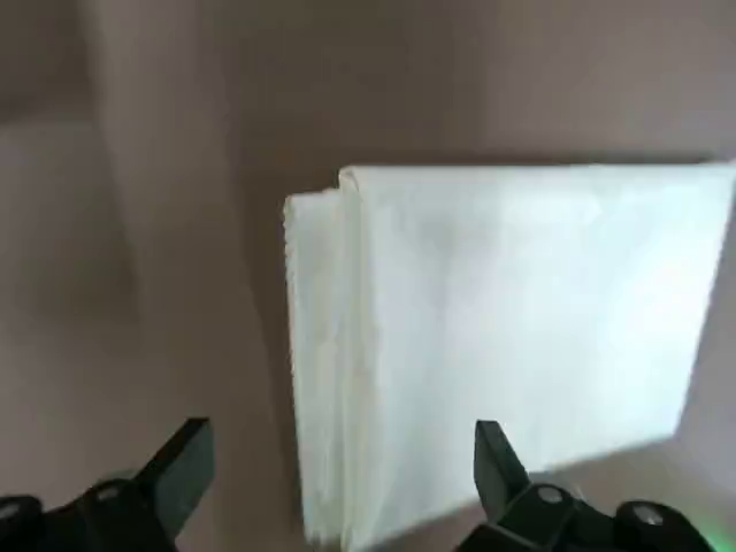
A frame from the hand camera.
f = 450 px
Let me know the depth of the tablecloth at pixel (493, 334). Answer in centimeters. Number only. 29.8
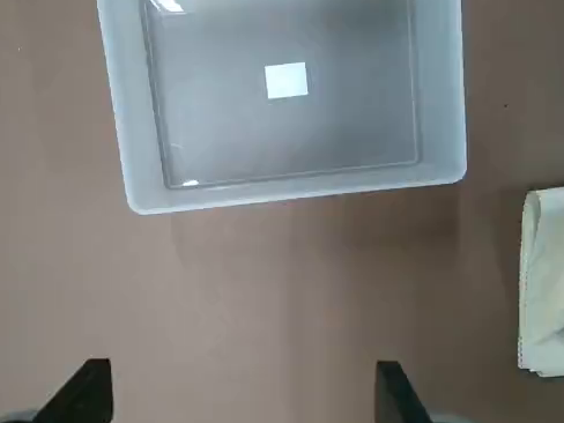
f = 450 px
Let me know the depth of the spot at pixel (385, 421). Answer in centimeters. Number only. 12.6
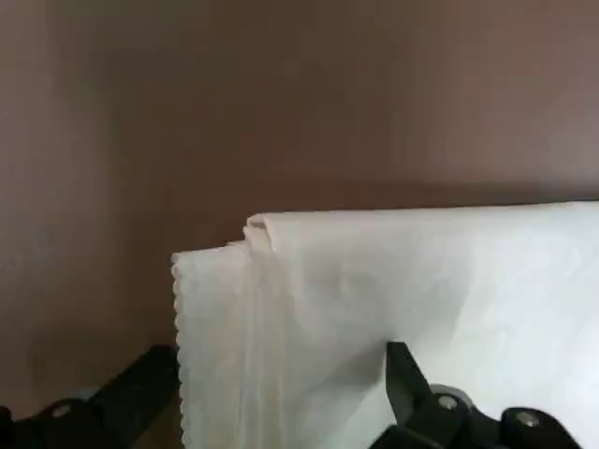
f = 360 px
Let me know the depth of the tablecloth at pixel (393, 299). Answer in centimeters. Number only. 14.5
